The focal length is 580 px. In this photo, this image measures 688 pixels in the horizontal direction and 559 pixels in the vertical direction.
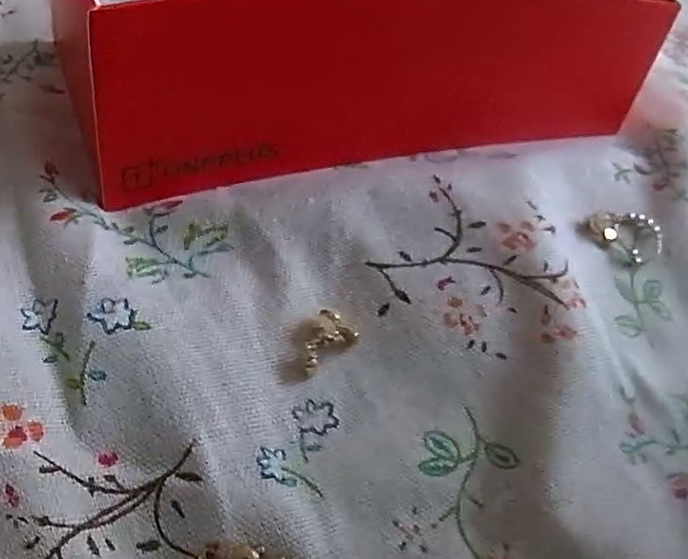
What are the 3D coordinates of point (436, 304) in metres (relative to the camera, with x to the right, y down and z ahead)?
(0.022, 0.006, 0.161)

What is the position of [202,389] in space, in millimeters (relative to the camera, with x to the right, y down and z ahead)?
(-28, 22, 134)

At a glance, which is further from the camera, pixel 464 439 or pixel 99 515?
pixel 464 439

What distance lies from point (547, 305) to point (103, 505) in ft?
0.37

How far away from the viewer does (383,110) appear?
18.0 centimetres

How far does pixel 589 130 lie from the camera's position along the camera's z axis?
0.22m

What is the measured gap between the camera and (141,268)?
5.97 inches

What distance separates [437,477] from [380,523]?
0.054 ft

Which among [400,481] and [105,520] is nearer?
[105,520]

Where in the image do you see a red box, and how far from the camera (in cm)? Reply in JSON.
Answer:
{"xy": [374, 79], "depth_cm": 17.1}

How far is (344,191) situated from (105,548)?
107 millimetres

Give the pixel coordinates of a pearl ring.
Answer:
(624, 234)

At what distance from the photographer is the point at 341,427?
0.450ft

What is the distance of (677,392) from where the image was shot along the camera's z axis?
162 millimetres

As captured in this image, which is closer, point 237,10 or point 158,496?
point 158,496

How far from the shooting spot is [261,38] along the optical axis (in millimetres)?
147

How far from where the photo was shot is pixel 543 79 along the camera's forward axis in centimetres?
19.5

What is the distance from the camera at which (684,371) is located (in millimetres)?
167

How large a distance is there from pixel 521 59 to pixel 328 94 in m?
0.06
